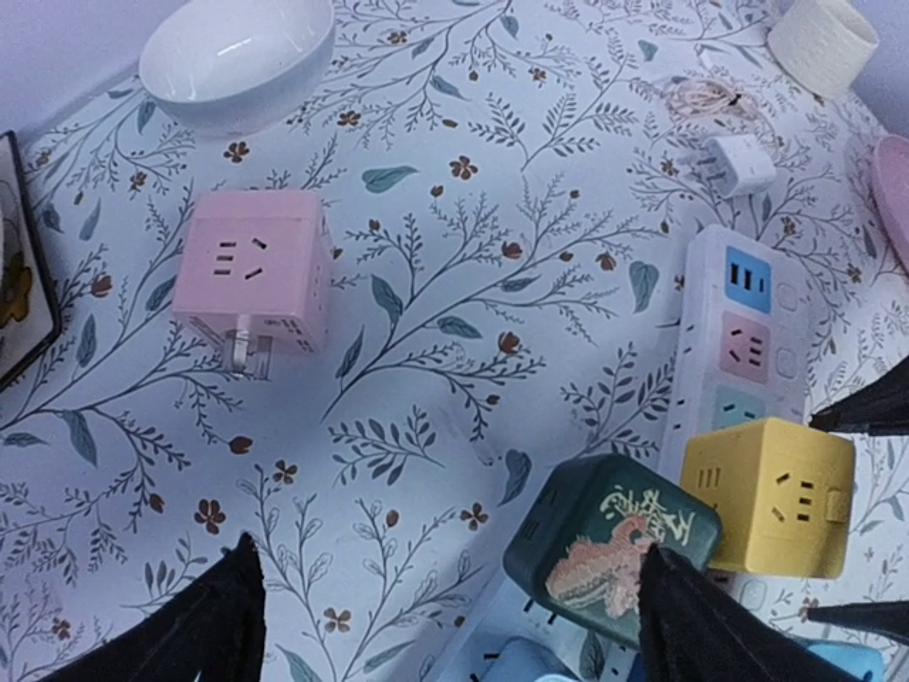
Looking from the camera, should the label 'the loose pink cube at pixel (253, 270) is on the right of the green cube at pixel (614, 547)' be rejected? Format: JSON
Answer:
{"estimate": "yes"}
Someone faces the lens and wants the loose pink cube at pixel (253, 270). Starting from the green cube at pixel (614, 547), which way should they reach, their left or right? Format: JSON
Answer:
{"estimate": "right"}
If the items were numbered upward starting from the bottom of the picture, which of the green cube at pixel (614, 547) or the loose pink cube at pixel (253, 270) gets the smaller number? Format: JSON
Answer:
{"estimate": "the green cube"}
